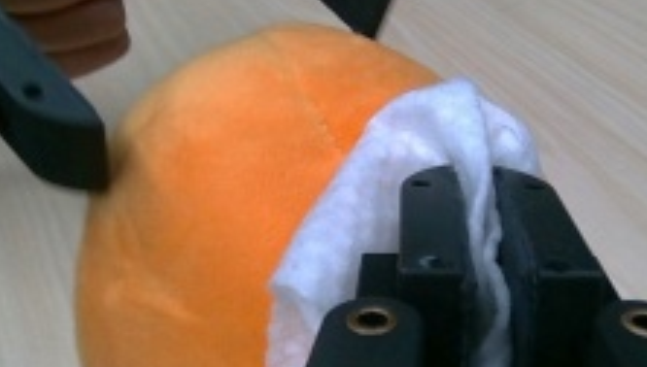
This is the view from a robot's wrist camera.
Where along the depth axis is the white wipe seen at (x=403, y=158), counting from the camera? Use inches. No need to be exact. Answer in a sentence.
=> The white wipe seen at (x=403, y=158) has a depth from the camera of 4in.
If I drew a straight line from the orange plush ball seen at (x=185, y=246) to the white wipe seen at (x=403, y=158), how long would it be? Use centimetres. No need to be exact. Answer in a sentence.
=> The 3D distance between the orange plush ball seen at (x=185, y=246) and the white wipe seen at (x=403, y=158) comes to 4cm.
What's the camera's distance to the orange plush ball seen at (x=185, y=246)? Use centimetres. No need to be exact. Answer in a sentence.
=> Looking through the camera, the orange plush ball seen at (x=185, y=246) is about 11cm away.
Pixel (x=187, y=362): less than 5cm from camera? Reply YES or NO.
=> NO
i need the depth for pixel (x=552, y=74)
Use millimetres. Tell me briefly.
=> Pixel (x=552, y=74) lies at roughly 314mm from the camera.
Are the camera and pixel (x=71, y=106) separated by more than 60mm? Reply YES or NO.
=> YES
